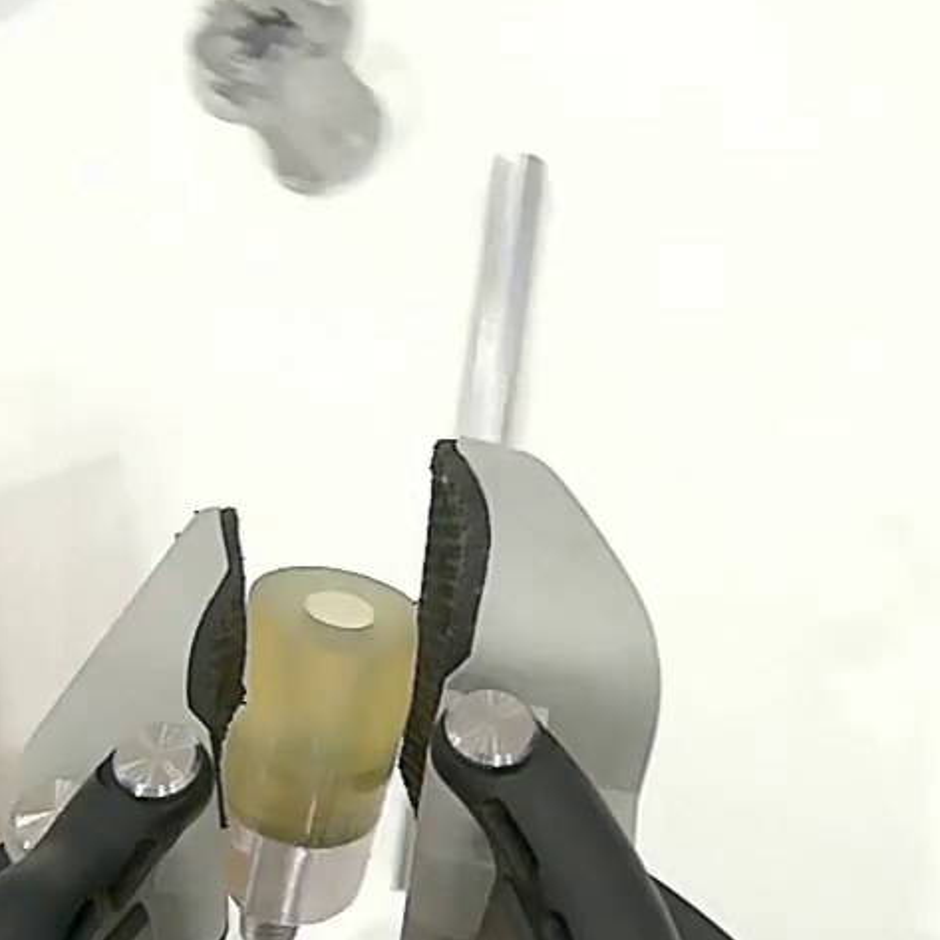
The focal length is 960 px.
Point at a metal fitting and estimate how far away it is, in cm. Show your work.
Pixel: (291, 68)
Edge pixels: (246, 128), (361, 13)
Size in the image = √((361 - 246)² + (128 - 13)²) = 163 px
True size ≈ 5.0 cm
Distance from the camera = focal length · true size / size in the image = 960 · 5.0 / 163 = 29.4 cm
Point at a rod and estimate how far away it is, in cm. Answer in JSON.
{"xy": [503, 297], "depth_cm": 28.8}
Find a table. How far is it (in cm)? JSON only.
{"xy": [921, 475], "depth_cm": 25.0}
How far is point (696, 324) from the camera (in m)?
0.279
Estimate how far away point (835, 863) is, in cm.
23.7
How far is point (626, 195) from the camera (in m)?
0.295
